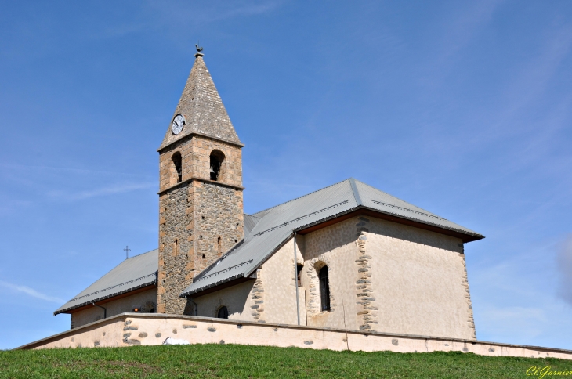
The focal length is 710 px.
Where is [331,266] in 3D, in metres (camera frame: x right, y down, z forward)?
(1.74, 2.93, 26.91)

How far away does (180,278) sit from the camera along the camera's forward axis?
30500 mm

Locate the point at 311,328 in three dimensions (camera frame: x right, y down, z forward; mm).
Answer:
(759, 4148, 21156)

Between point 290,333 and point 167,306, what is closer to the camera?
point 290,333

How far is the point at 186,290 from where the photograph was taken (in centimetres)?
2916

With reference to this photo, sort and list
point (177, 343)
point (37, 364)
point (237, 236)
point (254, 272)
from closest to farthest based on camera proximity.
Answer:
point (37, 364), point (177, 343), point (254, 272), point (237, 236)

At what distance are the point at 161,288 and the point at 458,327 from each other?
12.9 metres

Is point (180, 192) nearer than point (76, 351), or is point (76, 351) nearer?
point (76, 351)

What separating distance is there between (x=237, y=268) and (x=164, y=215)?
22.7 feet

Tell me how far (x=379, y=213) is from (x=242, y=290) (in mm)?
5951

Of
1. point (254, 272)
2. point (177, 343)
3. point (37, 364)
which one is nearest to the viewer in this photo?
point (37, 364)

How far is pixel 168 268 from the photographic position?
31.6 meters

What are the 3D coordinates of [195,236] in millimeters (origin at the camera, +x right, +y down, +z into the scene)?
(-3877, 1997, 30391)

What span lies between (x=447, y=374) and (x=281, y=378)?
4.85m

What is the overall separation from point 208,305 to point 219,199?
5.46 metres

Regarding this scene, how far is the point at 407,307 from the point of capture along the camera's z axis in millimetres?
26672

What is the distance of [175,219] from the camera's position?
3191 cm

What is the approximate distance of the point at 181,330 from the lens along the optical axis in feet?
64.6

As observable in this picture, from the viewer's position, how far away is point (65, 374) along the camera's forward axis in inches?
561

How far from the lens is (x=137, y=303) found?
115 ft

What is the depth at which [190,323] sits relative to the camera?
782 inches

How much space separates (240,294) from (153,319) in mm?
7832
